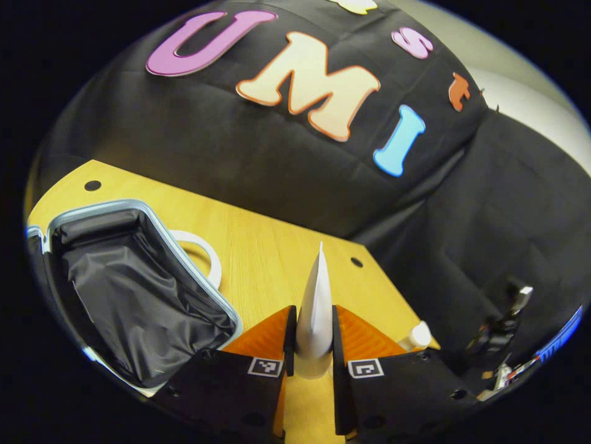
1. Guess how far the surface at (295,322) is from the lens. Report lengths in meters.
0.12 meters
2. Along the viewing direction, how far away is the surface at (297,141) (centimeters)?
48 centimeters
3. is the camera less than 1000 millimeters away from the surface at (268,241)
yes
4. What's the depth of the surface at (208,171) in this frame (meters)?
0.48 meters
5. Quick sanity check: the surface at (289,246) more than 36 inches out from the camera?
no
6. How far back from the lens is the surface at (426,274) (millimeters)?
644 millimeters
